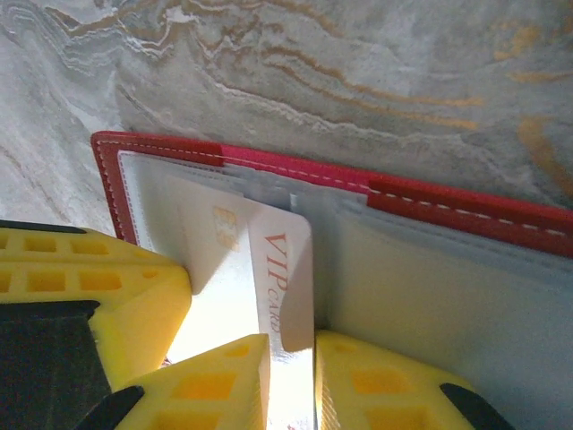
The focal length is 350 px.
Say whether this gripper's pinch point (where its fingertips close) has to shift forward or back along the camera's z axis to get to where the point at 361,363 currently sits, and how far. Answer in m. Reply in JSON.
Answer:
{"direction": "back", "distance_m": 0.021}

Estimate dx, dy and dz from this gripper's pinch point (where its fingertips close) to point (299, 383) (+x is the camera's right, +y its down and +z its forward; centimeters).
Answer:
(0.2, 1.1, 0.3)

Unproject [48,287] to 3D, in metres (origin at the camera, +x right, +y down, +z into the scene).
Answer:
(-0.060, 0.018, 0.087)

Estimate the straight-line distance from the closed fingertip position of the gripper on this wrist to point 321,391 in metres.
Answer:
0.02

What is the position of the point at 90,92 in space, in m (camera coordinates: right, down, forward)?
(-0.070, -0.044, 0.123)

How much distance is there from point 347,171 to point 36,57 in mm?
144

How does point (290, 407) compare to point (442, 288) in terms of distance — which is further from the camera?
point (290, 407)

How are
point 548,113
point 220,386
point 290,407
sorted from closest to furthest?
point 548,113 → point 220,386 → point 290,407

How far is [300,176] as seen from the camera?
7.5 centimetres

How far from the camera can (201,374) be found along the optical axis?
0.07 meters

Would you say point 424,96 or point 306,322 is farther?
point 306,322

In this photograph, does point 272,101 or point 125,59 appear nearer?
point 272,101

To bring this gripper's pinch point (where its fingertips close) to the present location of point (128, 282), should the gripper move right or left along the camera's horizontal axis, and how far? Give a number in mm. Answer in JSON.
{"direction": "left", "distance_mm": 44}

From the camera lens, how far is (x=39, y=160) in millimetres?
184

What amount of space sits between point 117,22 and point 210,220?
0.06 metres

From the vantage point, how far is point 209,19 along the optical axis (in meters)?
0.08

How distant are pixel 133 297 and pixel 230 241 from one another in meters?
0.03

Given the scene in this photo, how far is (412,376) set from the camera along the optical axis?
66mm

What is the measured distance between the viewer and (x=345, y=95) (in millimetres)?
65

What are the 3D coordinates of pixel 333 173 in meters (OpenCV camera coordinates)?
(0.009, -0.008, 0.070)

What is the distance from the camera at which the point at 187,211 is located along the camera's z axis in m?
0.10

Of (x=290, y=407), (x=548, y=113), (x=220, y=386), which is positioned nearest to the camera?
(x=548, y=113)

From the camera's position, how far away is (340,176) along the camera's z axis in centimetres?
6.9

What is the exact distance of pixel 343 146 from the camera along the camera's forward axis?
0.229 feet

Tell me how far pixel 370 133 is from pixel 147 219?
0.09 m

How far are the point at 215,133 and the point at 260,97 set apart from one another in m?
0.02

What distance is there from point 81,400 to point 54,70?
0.12 meters
